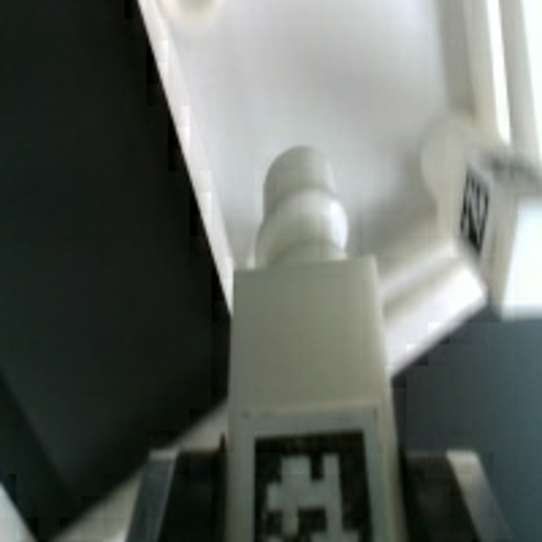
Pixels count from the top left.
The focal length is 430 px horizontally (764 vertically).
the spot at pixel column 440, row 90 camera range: 25 cm
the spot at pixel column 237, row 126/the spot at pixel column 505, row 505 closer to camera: the spot at pixel column 237, row 126
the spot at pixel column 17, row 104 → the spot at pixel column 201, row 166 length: 10 cm
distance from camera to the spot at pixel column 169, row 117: 24 cm
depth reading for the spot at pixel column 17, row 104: 23 cm
